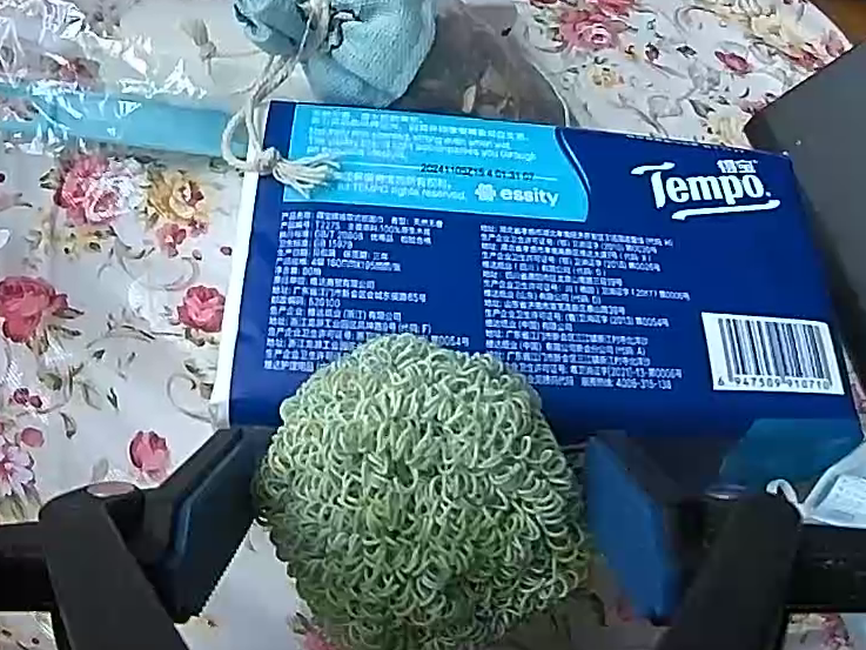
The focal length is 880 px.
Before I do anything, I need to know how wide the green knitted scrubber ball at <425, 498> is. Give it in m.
0.047 metres, roughly.

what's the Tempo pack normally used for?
Holding and dispensing paper tissues

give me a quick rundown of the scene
A green, curly-looped ball sits between the two dark gripper jaws, in front of a dark blue Tempo pack lying on a floral cloth. Behind the pack there's a light blue cloth bundle tied with cord, with clear crinkly plastic off to the left. Part of a dark object shows at the right edge.

